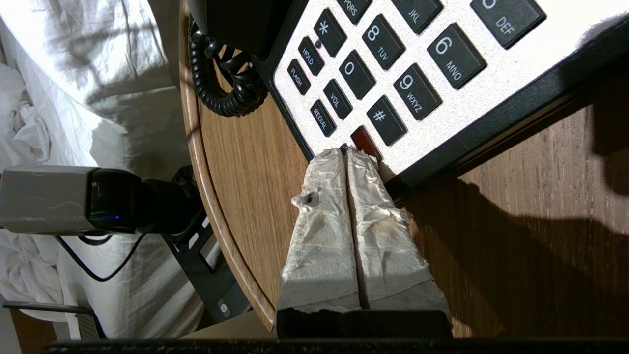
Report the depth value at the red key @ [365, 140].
Around 11.8 centimetres.
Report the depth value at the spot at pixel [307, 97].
Around 13.7 centimetres.
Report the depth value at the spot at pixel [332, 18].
Around 11.3 centimetres.
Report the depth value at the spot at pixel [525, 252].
Around 11.9 centimetres.
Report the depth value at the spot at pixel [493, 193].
Around 12.2 centimetres.
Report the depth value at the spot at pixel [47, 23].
Around 36.9 centimetres.
